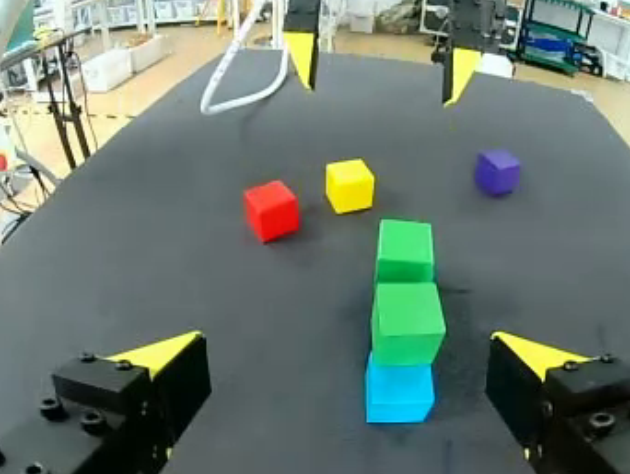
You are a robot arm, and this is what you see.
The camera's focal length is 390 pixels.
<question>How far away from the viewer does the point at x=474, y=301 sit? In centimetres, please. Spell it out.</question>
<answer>Twenty-four centimetres.</answer>
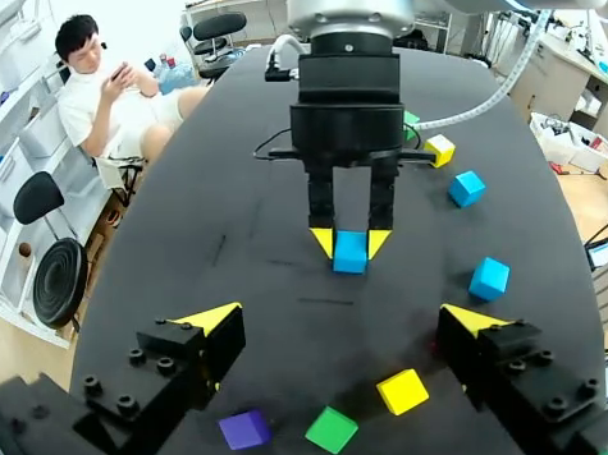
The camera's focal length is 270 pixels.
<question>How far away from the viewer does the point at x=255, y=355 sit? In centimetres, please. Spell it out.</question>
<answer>Twenty-three centimetres.</answer>
